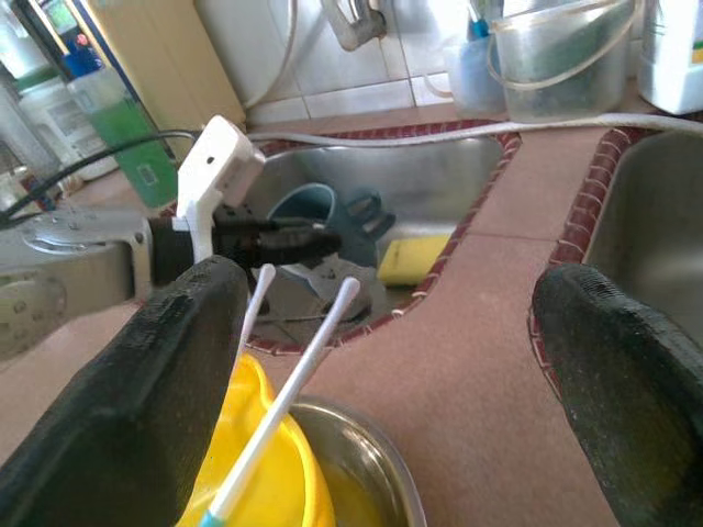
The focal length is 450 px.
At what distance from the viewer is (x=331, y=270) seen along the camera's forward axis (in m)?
0.388

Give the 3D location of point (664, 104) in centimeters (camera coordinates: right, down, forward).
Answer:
(25.5, -12.6, 35.7)

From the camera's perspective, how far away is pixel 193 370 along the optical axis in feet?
0.230

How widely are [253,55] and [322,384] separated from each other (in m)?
0.601

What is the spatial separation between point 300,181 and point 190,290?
0.590 metres

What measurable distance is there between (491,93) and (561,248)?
0.253 m

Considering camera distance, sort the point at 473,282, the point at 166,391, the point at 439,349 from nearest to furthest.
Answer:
1. the point at 166,391
2. the point at 439,349
3. the point at 473,282

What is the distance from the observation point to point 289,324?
56.8 centimetres

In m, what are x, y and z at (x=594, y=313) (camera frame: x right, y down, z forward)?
(0.042, 0.009, 0.075)

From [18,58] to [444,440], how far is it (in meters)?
0.932

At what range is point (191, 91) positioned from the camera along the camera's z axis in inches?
25.76

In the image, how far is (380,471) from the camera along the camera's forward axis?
16.7 cm

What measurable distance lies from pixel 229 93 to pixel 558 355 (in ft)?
2.388

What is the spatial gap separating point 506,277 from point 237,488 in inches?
7.54

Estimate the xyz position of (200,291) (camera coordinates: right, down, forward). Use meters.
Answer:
(-0.027, 0.006, 0.080)

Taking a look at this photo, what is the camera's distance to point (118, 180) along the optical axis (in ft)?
2.584

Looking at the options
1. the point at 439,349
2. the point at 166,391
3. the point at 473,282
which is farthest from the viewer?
the point at 473,282

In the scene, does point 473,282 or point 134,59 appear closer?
point 473,282

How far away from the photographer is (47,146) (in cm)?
85.4

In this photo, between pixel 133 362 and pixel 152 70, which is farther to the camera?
pixel 152 70

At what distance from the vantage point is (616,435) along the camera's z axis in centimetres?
7.0

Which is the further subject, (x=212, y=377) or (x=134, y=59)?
(x=134, y=59)

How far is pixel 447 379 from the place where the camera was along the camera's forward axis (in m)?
0.222
